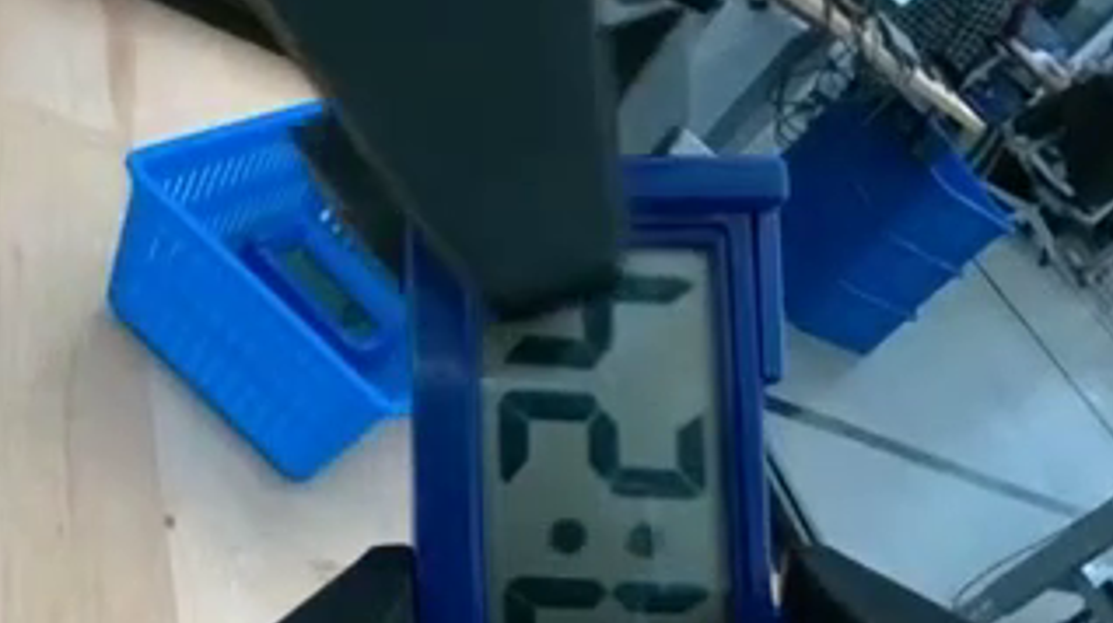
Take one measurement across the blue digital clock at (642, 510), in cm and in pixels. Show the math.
True size ≈ 3.1 cm
Edge pixels: (413, 521), (769, 504)
Size in pixels = √((769 − 413)² + (521 − 504)²) = 356 px
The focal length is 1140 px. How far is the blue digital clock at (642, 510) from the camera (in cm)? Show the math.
Depth = focal length × true size ÷ size in pixels = 1140 × 3.1 ÷ 356 = 9.9 cm
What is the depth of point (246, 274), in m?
0.331
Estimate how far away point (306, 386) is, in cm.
34.1
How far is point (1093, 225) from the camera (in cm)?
538.9
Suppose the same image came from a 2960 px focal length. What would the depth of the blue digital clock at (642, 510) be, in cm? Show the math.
Depth = focal length × true size ÷ size in pixels = 2960 × 3.1 ÷ 356 = 25.8 cm
